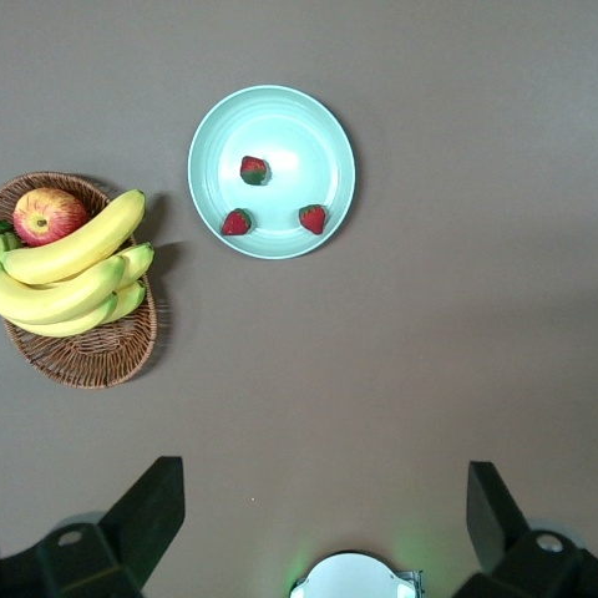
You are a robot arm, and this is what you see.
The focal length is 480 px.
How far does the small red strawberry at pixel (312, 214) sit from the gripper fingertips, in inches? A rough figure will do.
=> Looks like 17 in.
